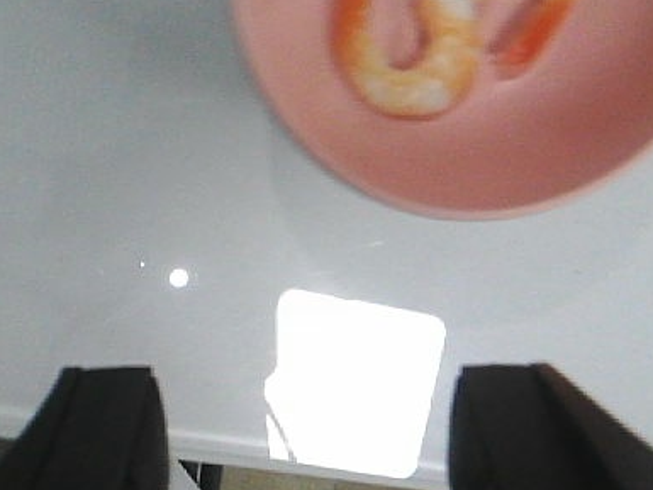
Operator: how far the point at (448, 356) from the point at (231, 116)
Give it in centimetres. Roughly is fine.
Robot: 11 centimetres
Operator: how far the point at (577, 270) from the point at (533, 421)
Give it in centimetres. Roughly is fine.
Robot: 20 centimetres
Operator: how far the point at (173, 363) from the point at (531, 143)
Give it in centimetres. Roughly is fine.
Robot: 13 centimetres
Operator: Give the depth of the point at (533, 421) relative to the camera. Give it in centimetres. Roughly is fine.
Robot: 10 centimetres
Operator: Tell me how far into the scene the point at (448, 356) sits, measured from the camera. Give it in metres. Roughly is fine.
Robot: 0.28 metres
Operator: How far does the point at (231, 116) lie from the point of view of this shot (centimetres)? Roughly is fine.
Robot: 27 centimetres
